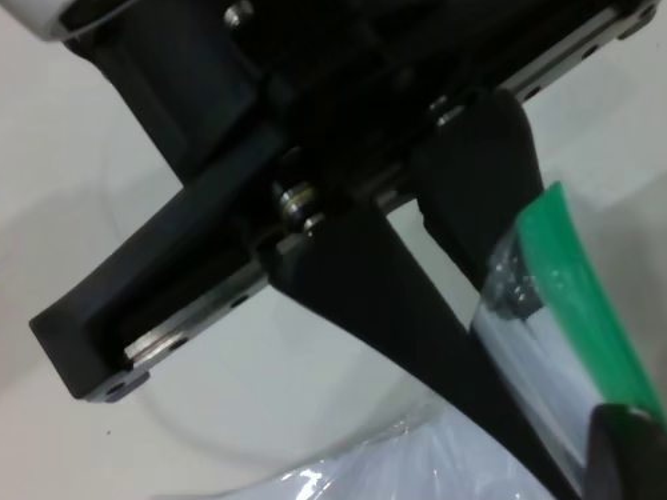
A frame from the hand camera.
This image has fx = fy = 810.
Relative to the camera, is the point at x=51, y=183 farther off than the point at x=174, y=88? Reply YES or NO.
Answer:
YES.
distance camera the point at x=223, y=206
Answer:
The point at x=223, y=206 sits 13.2 centimeters from the camera.
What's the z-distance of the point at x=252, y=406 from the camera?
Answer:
The camera sees the point at x=252, y=406 at a depth of 29.5 centimeters.
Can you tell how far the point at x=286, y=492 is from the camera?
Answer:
Looking through the camera, the point at x=286, y=492 is about 26.7 centimeters away.
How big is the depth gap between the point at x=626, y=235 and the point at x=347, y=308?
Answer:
Along the viewing axis, the point at x=626, y=235 lies beyond the point at x=347, y=308 by 12.2 centimeters.
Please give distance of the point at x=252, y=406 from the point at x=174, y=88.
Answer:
The segment joining the point at x=252, y=406 and the point at x=174, y=88 has a length of 18.2 centimeters.
